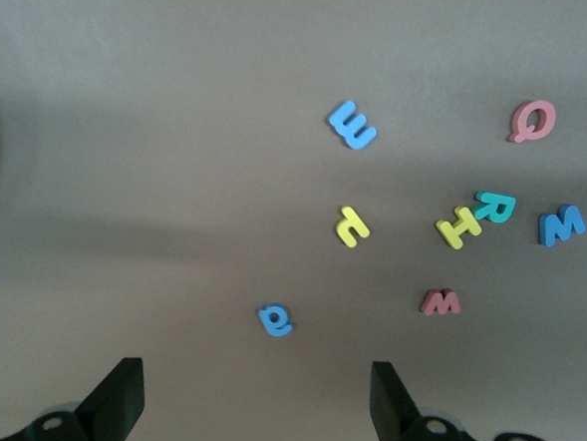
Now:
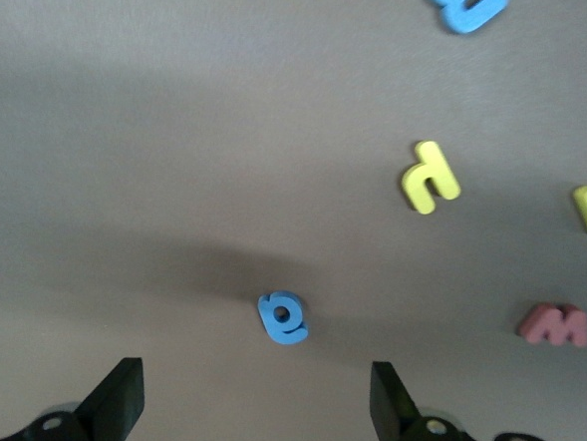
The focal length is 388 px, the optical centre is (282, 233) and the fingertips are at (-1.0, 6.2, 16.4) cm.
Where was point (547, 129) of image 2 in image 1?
[413, 192]
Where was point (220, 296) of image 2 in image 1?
[234, 310]
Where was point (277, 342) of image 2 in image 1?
[272, 335]
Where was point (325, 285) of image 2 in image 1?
[299, 296]
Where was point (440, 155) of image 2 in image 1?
[355, 213]
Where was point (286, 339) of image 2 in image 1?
[278, 333]
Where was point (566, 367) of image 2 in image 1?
[453, 327]
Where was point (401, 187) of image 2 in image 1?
[335, 232]
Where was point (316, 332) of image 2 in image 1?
[297, 326]
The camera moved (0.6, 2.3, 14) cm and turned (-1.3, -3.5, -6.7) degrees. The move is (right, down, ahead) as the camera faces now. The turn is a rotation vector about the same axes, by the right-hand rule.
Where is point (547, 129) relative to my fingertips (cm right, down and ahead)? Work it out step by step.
Same point in image 1: (413, 192)
Lens distortion: small
Corrected for the turn = (413, 192) rotated by (1.3, 3.5, 6.7) degrees = (445, 199)
Shift in x = 445 - 547 = -102 px
Pixels from centre = 445 - 282 = 163 px
Depth = (focal length × move right - pixels from centre × move ahead) / shift = (388 × 0.6 - 163 × 14) / (-102) = (232.8 - 2282) / (-102) = -2049.2 / (-102) = 20.1 cm
Right of the camera ≈ 13.9 cm
Down from the camera ≈ -5.5 cm
From the fingertips = (right, down, depth) - fingertips = (13.9, -5.5, 20.1) - (-1.0, 6.2, 16.4) = (14.9, -11.7, 3.7) cm
Is that point where the fingertips would close? no
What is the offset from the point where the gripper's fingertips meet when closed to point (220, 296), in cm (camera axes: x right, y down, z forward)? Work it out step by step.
Same point in image 1: (234, 310)
Lens distortion: small
Corrected for the turn = (234, 310) rotated by (1.3, 3.5, 6.7) degrees = (250, 296)
Shift in x = 250 - 220 = 30 px
Pixels from centre = 250 - 282 = -32 px
Depth = (focal length × move right - pixels from centre × move ahead) / shift = (388 × 0.6 - (-32) × 14) / 30 = (232.8 - (-448)) / 30 = 680.8 / 30 = 22.7 cm
Right of the camera = (x - centre x) × depth / focal length = (220 - 282) × 22.7 / 388 = -3.6 cm
Down from the camera = (y - centre y) × depth / focal length = (296 - 233) × 22.7 / 388 = 3.7 cm
From the fingertips = (right, down, depth) - fingertips = (-3.6, 3.7, 22.7) - (-1.0, 6.2, 16.4) = (-2.6, -2.5, 6.3) cm
Is that point where the fingertips would close? no
